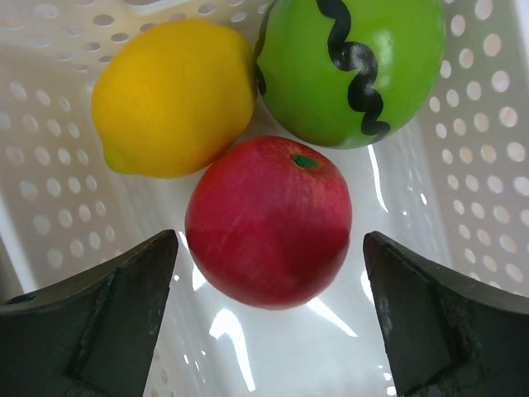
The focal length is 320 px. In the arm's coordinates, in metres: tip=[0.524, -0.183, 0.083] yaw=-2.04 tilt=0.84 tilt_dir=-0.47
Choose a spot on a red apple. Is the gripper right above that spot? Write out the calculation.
Red apple: at (269, 215)
Going straight down, the gripper lands at: (270, 240)
Offset right in the image ≈ -0.001 m
Offset up in the image ≈ 0.014 m
Image right, in the arm's axes = (cos(yaw), sin(yaw)) = (cos(-2.04), sin(-2.04)) = (-0.452, -0.892)
Image up, in the arm's axes = (-sin(yaw), cos(yaw)) = (0.892, -0.452)
Move = offset right × image right + offset up × image up = -0.001 × (-0.452, -0.892) + 0.014 × (0.892, -0.452) = (0.013, -0.005) m
New position = tip + move = (0.524, -0.183) + (0.013, -0.005) = (0.537, -0.188) m
Distance to move = √(0.013² + (-0.005)²) = 0.014 m
Lined up (within 0.02 m)? 0.014 < 0.02, so yes
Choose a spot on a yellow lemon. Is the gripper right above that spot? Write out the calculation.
Yellow lemon: at (173, 98)
Going straight down, the gripper lands at: (270, 240)
Offset right in the image ≈ -0.040 m
Offset up in the image ≈ 0.061 m
Image right, in the arm's axes = (cos(yaw), sin(yaw)) = (cos(-2.04), sin(-2.04)) = (-0.452, -0.892)
Image up, in the arm's axes = (-sin(yaw), cos(yaw)) = (0.892, -0.452)
Move = offset right × image right + offset up × image up = -0.040 × (-0.452, -0.892) + 0.061 × (0.892, -0.452) = (0.072, 0.008) m
New position = tip + move = (0.524, -0.183) + (0.072, 0.008) = (0.596, -0.175) m
Distance to move = √(0.072² + 0.008²) = 0.072 m
Lined up (within 0.02 m)? 0.072 ≥ 0.02, so no
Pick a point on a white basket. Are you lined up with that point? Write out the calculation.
White basket: at (443, 186)
Going straight down, the gripper lands at: (270, 240)
Offset right in the image ≈ 0.100 m
Offset up in the image ≈ 0.025 m
Image right, in the arm's axes = (cos(yaw), sin(yaw)) = (cos(-2.04), sin(-2.04)) = (-0.452, -0.892)
Image up, in the arm's axes = (-sin(yaw), cos(yaw)) = (0.892, -0.452)
Move = offset right × image right + offset up × image up = 0.100 × (-0.452, -0.892) + 0.025 × (0.892, -0.452) = (-0.023, -0.101) m
New position = tip + move = (0.524, -0.183) + (-0.023, -0.101) = (0.501, -0.284) m
Distance to move = √((-0.023)² + (-0.101)²) = 0.104 m
Lined up (within 0.02 m)? 0.104 ≥ 0.02, so no
